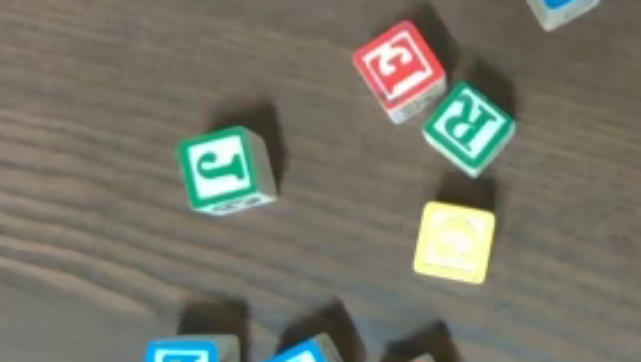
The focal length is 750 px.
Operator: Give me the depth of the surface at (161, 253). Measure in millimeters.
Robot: Around 366 millimeters.
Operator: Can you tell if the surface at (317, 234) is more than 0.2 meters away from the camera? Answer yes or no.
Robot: yes
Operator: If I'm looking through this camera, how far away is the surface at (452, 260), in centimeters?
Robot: Estimated at 30.8 centimeters.
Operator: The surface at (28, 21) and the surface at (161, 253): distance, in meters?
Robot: Best guess: 0.128 meters.
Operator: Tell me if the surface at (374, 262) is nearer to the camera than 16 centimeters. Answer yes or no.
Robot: no
